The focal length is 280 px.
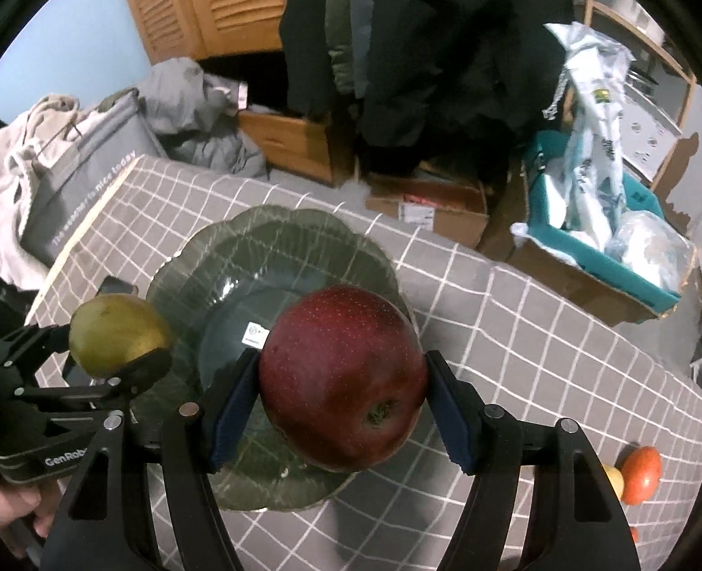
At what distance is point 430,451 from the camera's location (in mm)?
169

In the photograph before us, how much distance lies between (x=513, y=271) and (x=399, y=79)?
29.6 cm

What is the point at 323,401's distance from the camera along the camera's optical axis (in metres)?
0.080

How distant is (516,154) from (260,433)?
0.572 meters

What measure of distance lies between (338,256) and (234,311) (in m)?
0.111

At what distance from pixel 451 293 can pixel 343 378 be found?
0.171m

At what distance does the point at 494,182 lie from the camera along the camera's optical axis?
0.612 m

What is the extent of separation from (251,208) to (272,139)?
577mm

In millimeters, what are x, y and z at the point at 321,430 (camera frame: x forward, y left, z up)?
(81, 9, -46)

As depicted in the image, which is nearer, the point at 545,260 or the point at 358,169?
the point at 545,260

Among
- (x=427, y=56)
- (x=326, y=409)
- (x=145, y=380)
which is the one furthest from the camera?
(x=427, y=56)

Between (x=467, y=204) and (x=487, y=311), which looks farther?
(x=467, y=204)

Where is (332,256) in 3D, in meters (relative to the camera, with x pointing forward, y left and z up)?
(0.244, 0.016, 0.025)

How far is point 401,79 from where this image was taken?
31.0 cm

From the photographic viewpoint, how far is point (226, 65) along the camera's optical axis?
616 millimetres

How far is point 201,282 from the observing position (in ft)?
0.873

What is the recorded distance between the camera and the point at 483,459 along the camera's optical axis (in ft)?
0.184

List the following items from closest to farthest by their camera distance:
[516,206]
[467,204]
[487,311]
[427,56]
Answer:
[487,311], [427,56], [516,206], [467,204]

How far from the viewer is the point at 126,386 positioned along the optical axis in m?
0.101

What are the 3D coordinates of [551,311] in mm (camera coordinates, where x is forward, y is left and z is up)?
(209, -183, -24)

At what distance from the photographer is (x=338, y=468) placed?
0.286 feet

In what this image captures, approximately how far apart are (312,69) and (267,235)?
1.135ft

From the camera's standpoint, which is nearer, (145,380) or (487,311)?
(145,380)
